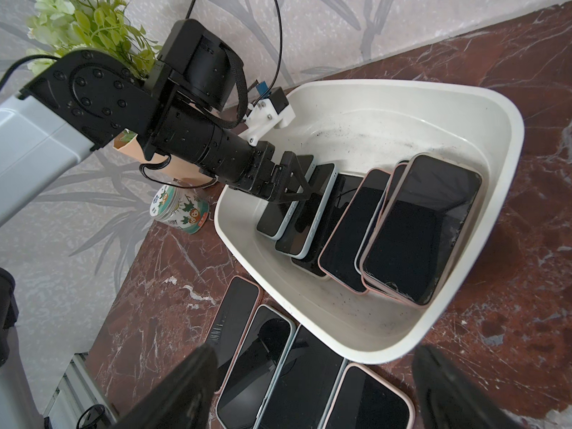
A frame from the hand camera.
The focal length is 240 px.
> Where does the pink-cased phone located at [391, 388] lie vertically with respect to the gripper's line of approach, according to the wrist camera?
Down: 16.2cm
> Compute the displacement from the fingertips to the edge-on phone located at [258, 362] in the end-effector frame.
Left: 7.6cm, down: 22.4cm, forward: 14.7cm
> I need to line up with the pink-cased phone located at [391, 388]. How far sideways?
Right: 7.7cm
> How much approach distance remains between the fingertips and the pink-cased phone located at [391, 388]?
8.1cm
